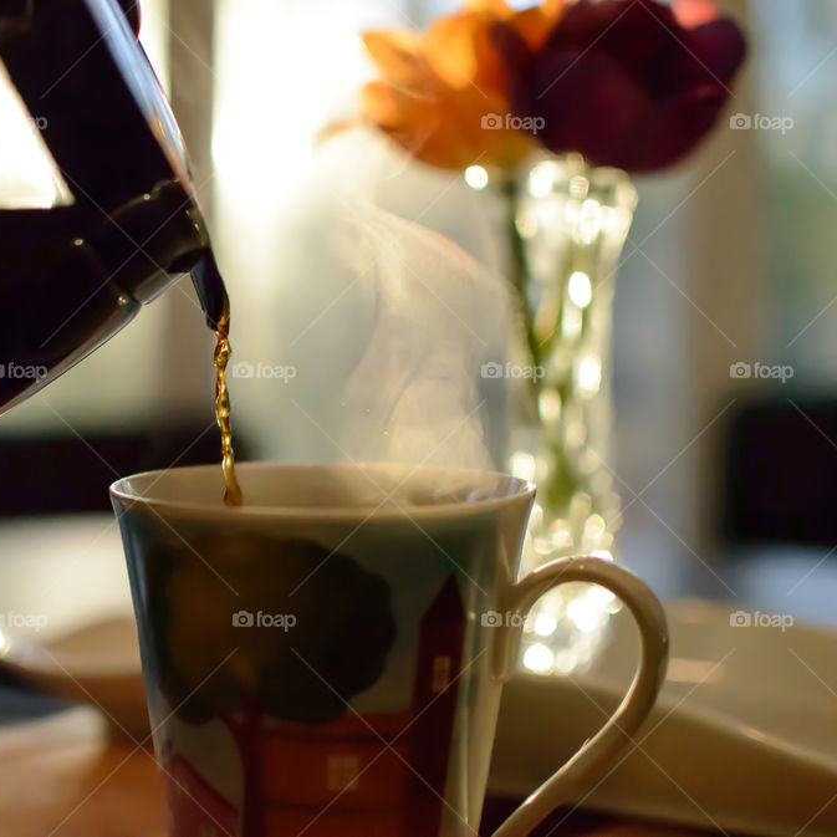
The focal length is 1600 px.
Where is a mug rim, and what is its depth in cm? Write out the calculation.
Position in the image: (326, 514)
Opposite edges: (113, 495), (535, 491)
Apparent size = √((535 - 113)² + (495 - 491)²) = 422 px
Actual size ≈ 9.0 cm
Distance = focal length · actual size / apparent size = 1600 · 9.0 / 422 = 34.1 cm
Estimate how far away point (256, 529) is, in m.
0.338
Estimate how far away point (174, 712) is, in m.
0.356
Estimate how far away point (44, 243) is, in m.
0.342
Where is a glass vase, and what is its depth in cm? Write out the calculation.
Position in the image: (565, 388)
Opposite edges: (565, 161), (565, 672)
Apparent size = 672 - 161 = 511 px
Actual size ≈ 18.1 cm
Distance = focal length · actual size / apparent size = 1600 · 18.1 / 511 = 56.7 cm
